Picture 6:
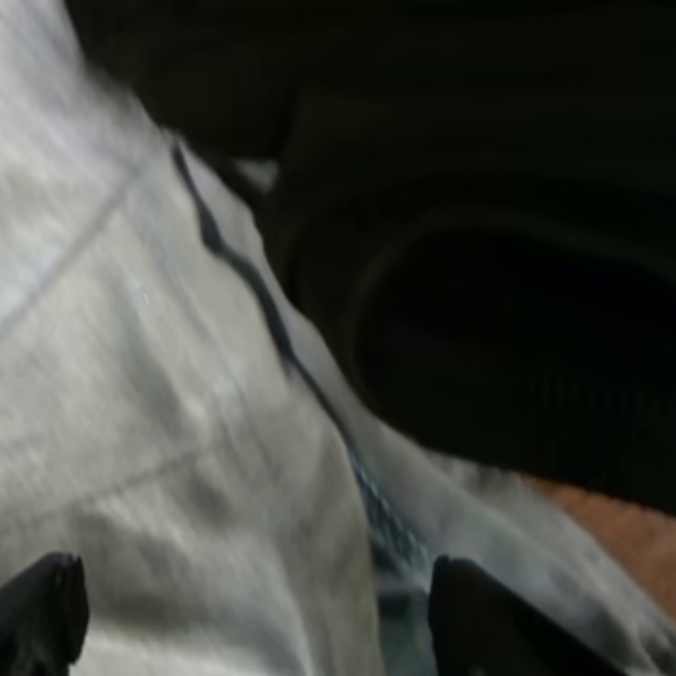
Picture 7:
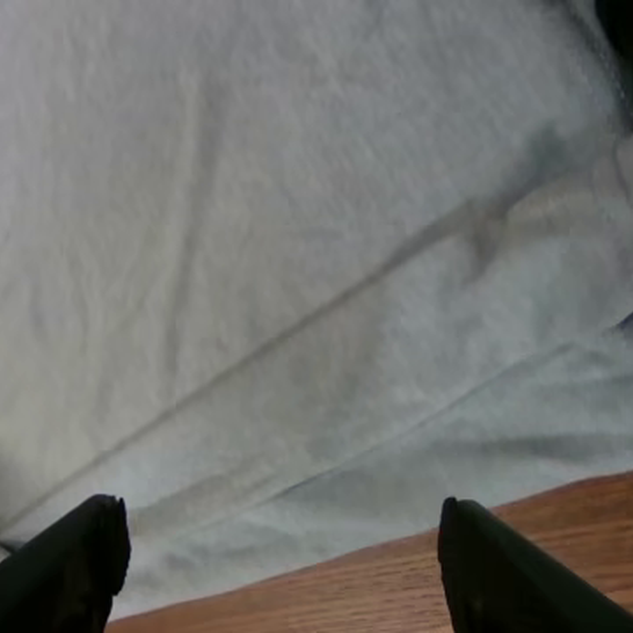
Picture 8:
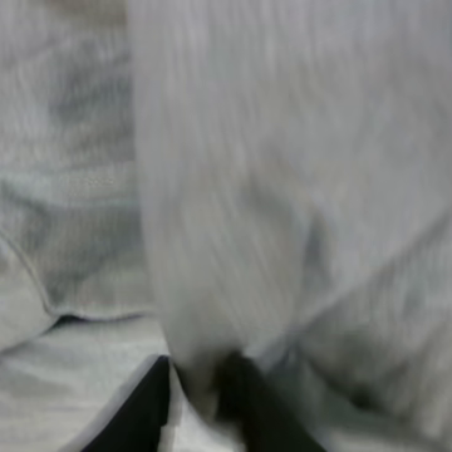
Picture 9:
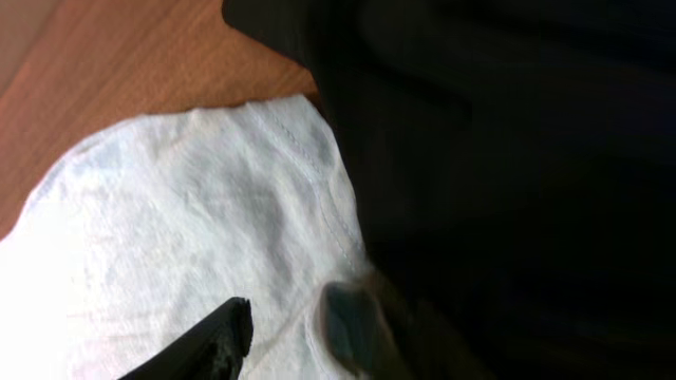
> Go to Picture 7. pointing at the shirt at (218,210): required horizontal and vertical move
Left 0.027 m; up 0.014 m.
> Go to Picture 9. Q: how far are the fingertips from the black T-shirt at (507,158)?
0.069 m.
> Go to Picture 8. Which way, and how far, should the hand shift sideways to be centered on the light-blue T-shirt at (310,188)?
Right 0.036 m.
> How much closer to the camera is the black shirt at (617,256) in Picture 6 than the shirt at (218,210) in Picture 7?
0.133 m.
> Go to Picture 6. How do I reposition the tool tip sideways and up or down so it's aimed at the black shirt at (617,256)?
Right 0.056 m; up 0.044 m.
